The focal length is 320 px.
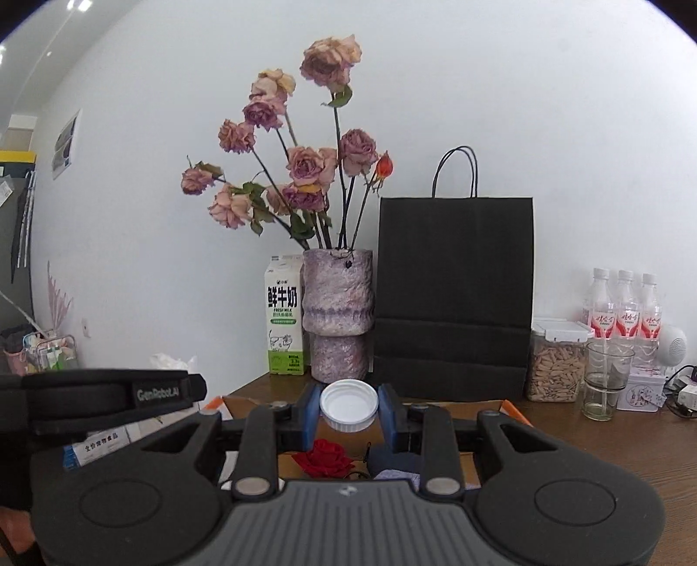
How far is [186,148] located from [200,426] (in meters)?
0.952

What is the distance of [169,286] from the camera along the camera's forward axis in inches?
33.65

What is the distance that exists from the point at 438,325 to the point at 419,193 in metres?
0.256

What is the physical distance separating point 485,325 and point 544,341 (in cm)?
10.2

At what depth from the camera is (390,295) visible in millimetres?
520

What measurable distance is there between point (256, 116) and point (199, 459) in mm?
464

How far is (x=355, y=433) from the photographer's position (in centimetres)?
34.1

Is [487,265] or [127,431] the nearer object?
[487,265]

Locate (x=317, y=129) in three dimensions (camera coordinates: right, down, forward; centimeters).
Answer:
(-6.9, -40.3, 62.2)

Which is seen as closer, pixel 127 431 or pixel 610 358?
pixel 610 358

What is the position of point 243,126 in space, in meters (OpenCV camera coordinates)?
(-0.183, -0.323, 0.468)

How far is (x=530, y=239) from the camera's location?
415mm

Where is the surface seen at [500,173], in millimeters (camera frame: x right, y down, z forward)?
(280, -263, 515)

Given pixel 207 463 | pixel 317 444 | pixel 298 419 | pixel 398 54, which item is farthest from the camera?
pixel 398 54

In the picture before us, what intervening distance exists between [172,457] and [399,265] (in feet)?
1.572

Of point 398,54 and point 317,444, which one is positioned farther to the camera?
point 398,54

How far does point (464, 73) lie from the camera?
1.618 feet

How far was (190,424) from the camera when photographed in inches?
3.16

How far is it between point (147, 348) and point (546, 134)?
1256mm

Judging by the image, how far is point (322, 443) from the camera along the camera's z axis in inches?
12.47

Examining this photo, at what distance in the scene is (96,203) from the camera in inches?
38.42

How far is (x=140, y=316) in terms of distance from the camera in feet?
3.065

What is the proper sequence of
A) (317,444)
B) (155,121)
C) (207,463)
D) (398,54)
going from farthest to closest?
1. (155,121)
2. (398,54)
3. (317,444)
4. (207,463)
